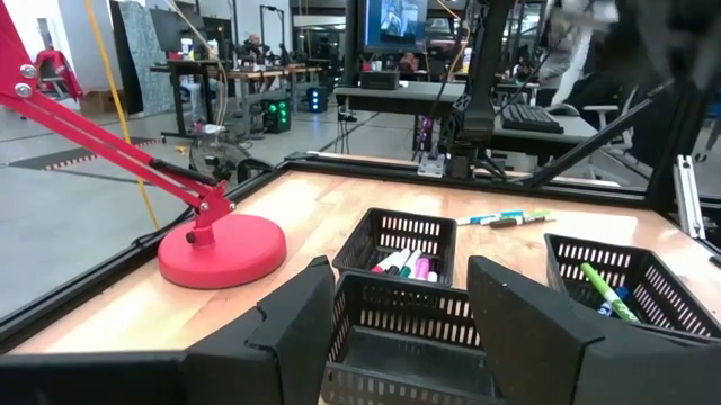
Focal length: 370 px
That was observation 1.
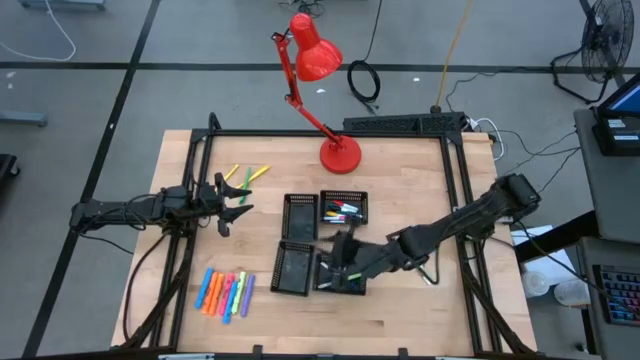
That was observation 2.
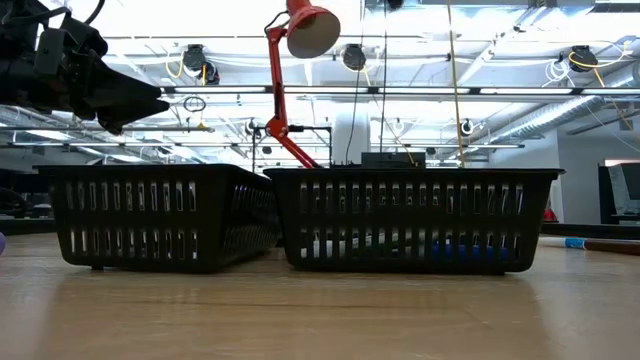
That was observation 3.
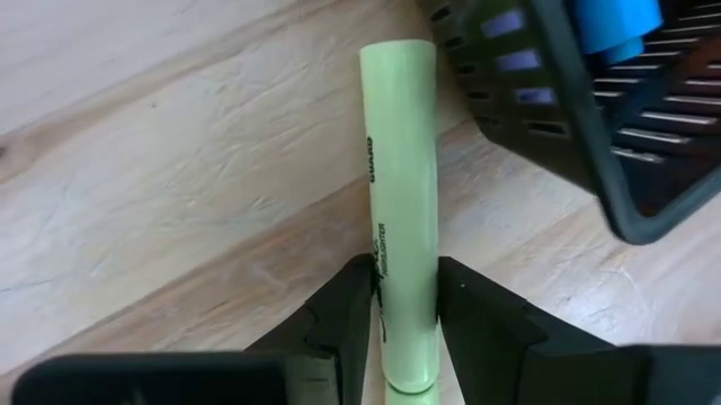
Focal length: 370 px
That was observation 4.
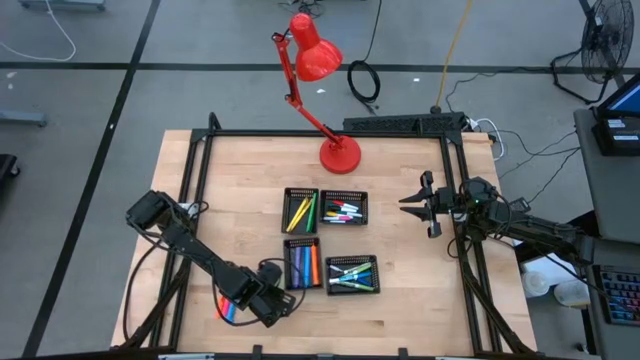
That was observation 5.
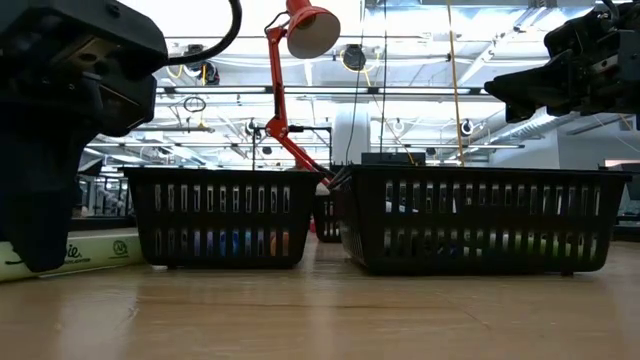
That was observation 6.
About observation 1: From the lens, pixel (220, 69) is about 3.2m away.
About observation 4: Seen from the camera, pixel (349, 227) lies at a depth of 0.1m.
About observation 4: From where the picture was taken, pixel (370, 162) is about 0.1m away.
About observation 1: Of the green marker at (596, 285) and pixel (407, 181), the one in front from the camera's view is the green marker at (596, 285).
